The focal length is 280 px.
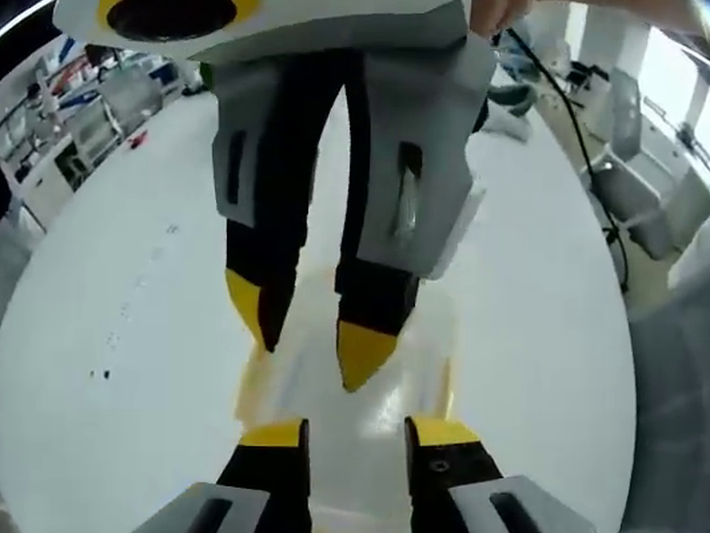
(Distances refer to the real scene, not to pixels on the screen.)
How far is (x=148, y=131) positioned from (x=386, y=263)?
920 mm

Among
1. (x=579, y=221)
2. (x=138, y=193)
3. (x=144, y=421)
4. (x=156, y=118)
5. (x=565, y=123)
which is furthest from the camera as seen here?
(x=565, y=123)

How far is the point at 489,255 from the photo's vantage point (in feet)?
0.923

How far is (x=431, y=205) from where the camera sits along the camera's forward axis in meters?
0.066

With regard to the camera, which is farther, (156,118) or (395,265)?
(156,118)

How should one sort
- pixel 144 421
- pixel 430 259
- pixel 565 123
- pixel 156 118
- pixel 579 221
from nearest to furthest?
pixel 430 259 → pixel 144 421 → pixel 579 221 → pixel 156 118 → pixel 565 123

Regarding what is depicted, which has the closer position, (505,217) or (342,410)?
(342,410)

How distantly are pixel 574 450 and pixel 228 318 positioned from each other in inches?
13.83

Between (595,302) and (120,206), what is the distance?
751 millimetres

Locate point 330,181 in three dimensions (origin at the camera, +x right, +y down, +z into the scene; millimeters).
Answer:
(-32, -112, 361)

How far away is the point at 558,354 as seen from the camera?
21.1 centimetres

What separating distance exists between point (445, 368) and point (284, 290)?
159 millimetres

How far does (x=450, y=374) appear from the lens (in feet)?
0.696

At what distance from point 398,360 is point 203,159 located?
0.461m

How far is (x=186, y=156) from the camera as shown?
45.2 centimetres

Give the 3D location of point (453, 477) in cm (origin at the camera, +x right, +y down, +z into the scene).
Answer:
(2.6, 5.6, 5.7)

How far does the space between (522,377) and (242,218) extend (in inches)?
9.62

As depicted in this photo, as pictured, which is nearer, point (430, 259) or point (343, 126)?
point (430, 259)

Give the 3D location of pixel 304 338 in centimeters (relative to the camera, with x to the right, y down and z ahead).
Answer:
(-4.3, 6.2, 23.6)

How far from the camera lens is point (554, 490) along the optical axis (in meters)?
0.137

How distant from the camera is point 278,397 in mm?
205

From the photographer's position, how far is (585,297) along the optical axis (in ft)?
0.803

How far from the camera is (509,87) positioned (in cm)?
48.4
